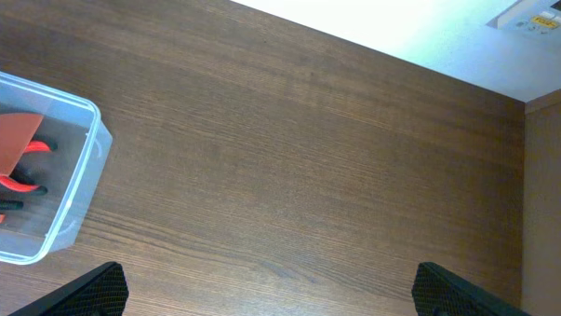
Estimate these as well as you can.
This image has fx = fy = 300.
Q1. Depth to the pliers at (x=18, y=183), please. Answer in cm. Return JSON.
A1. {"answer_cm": 37}

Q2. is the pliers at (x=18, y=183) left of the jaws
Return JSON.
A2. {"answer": true}

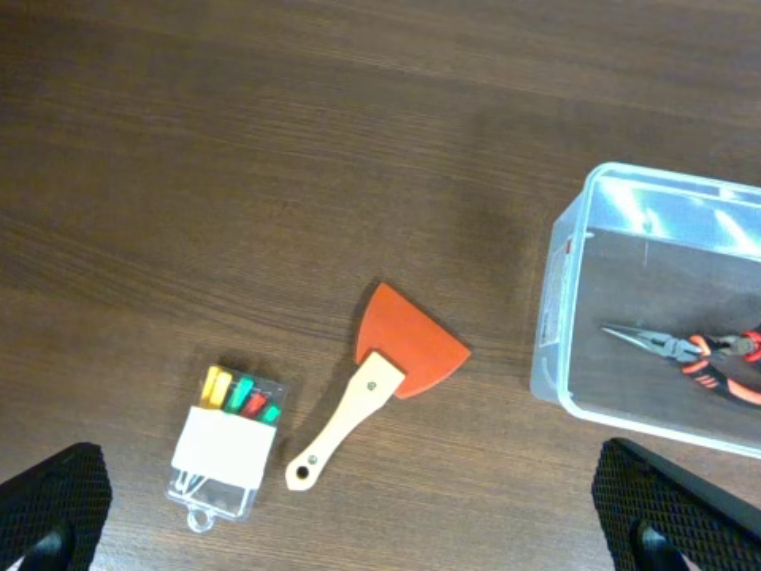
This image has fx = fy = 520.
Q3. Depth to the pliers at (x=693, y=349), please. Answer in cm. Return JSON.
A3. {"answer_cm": 43}

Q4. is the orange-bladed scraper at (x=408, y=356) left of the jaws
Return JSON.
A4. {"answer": false}

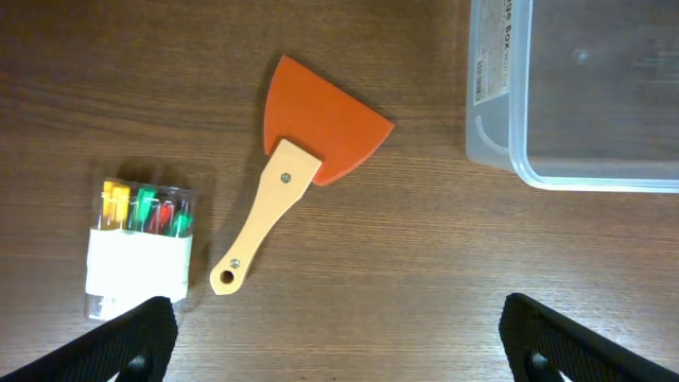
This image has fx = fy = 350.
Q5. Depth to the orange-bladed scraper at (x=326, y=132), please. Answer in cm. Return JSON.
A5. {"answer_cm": 26}

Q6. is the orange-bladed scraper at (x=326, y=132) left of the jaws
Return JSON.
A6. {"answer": true}

